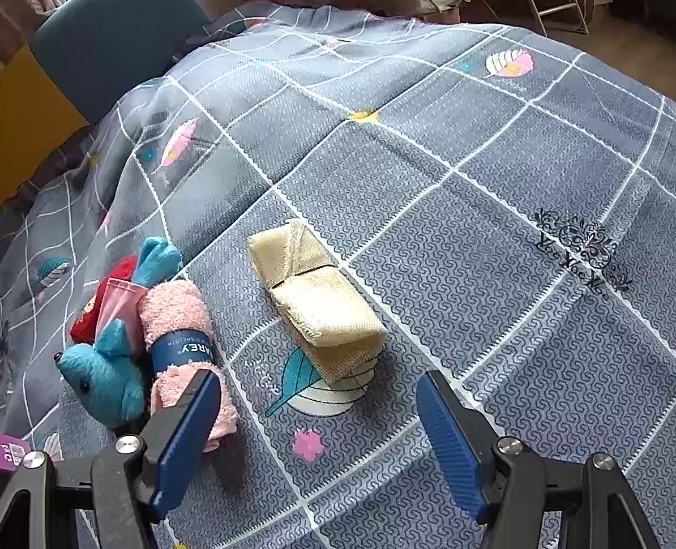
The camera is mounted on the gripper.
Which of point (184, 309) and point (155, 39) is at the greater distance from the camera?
Point (155, 39).
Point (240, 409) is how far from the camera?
20.9cm.
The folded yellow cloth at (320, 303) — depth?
18.5cm.
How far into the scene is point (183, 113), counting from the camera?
36.7cm.
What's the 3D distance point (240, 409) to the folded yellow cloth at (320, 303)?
9.4cm.
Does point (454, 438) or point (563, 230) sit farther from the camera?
Point (563, 230).
